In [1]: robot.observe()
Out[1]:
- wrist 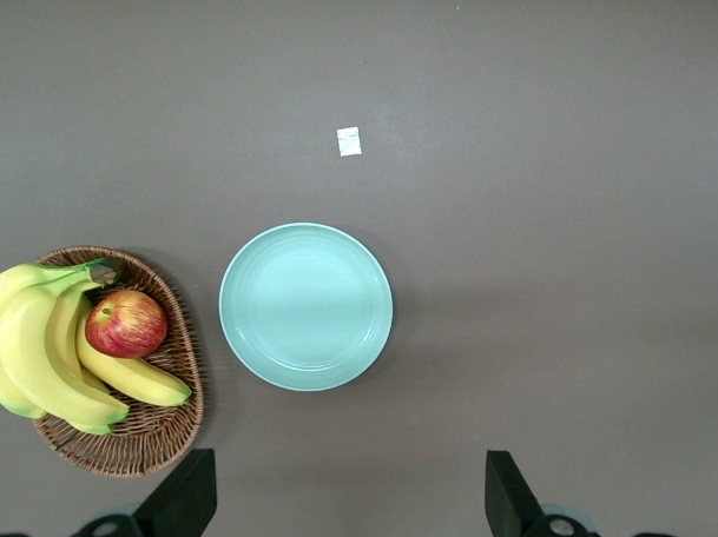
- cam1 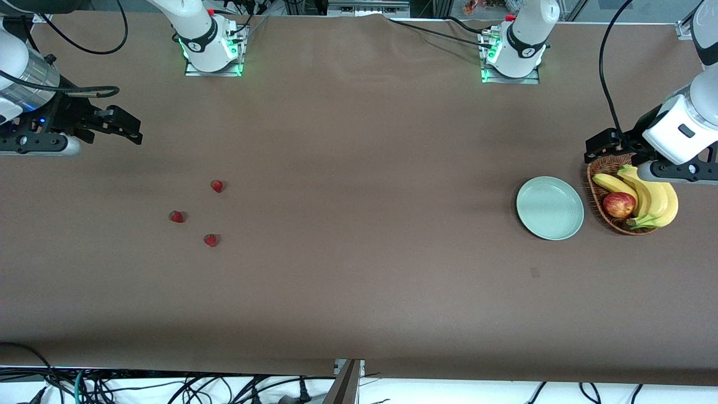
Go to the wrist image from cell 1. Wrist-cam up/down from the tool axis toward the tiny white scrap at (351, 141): up
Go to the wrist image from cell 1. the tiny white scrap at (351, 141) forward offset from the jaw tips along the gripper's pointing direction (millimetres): 371
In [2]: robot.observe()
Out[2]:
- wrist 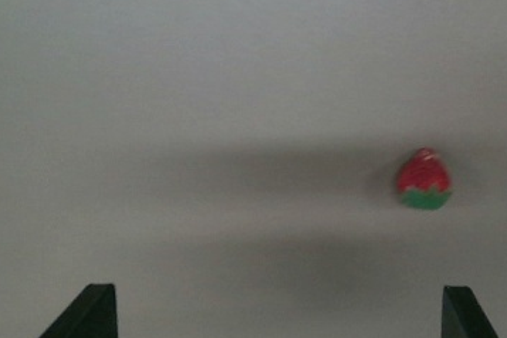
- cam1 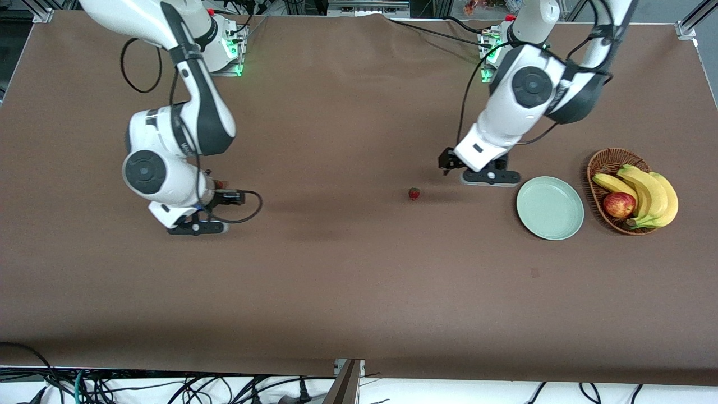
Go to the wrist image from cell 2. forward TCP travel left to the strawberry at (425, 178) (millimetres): 162
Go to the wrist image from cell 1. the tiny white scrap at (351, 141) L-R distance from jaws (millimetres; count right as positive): -25
